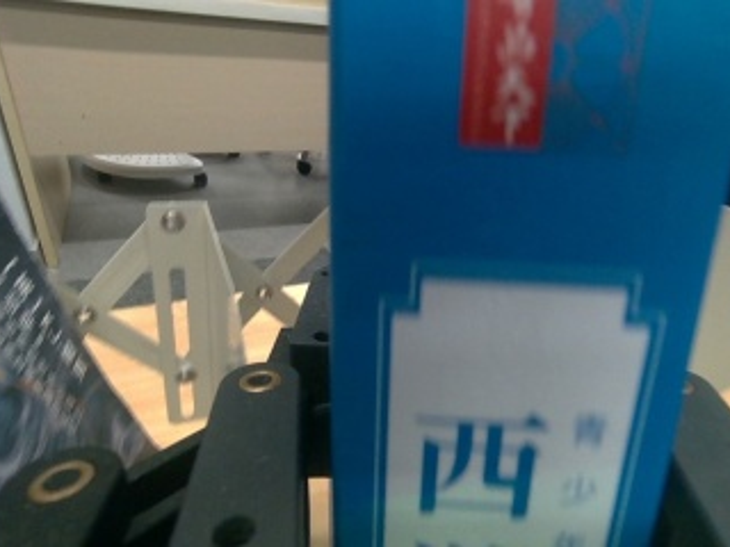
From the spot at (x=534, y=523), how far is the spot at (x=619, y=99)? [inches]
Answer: About 2.0 inches
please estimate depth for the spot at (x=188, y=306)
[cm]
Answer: About 23.6 centimeters
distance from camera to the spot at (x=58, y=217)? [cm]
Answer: About 154.4 centimeters
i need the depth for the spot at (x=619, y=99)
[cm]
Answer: About 4.6 centimeters
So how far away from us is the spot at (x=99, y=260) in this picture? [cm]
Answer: About 148.2 centimeters
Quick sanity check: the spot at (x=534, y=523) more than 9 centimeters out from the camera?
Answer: No
